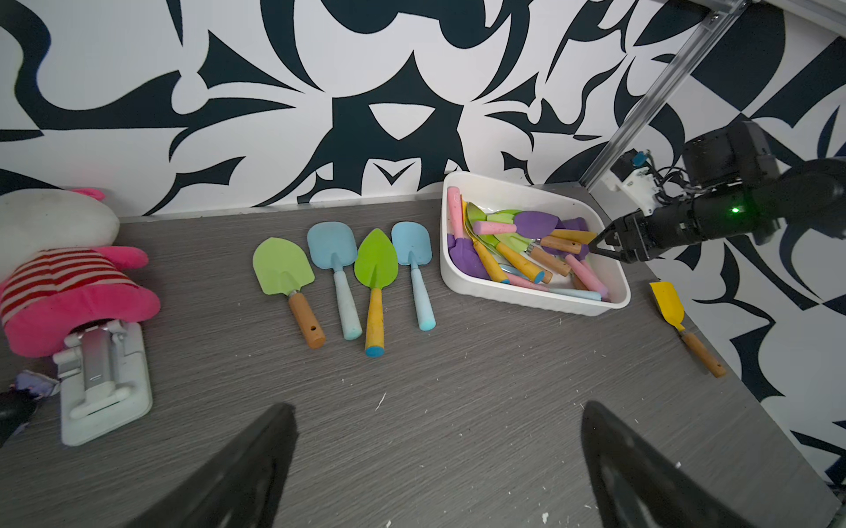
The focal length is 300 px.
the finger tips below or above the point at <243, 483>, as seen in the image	above
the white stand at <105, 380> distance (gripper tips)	409 mm
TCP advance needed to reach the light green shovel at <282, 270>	330 mm
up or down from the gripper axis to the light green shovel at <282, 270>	down
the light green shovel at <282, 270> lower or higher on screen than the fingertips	higher
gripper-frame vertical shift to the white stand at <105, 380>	161 mm down
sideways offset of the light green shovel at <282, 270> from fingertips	228 mm left
